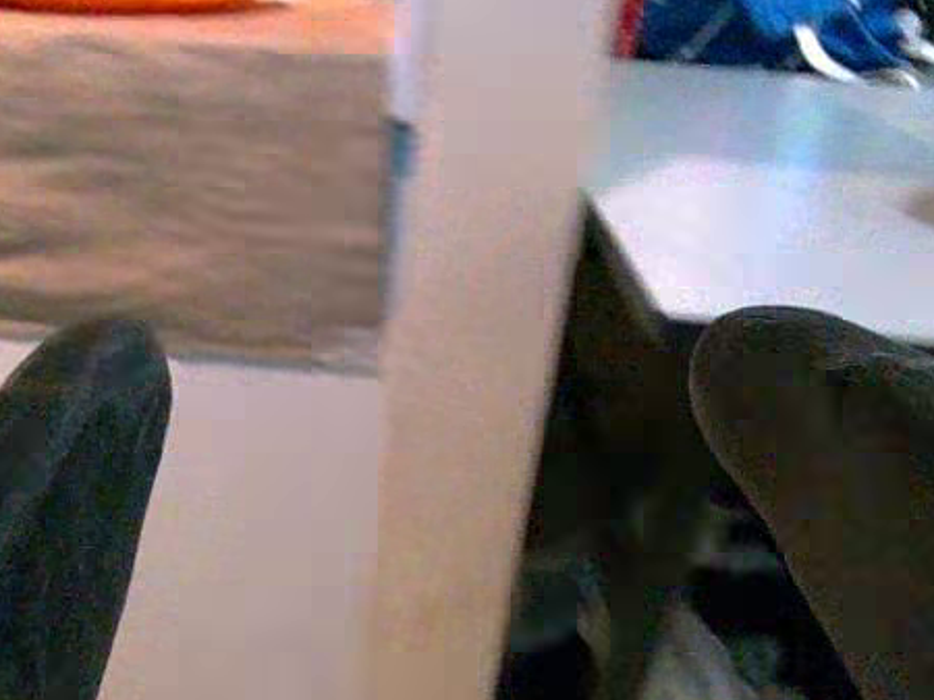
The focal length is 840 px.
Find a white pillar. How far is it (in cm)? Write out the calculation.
Location: (492, 266)
Opposite edges: (393, 271), (568, 294)
Size in pixels = √((568 - 393)² + (294 - 271)²) = 177 px
Physical size ≈ 9.8 cm
Distance from the camera = focal length · physical size / size in pixels = 840 · 9.8 / 177 = 46.5 cm
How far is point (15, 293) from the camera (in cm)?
49.5
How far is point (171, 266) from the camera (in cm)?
47.9
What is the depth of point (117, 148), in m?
0.45
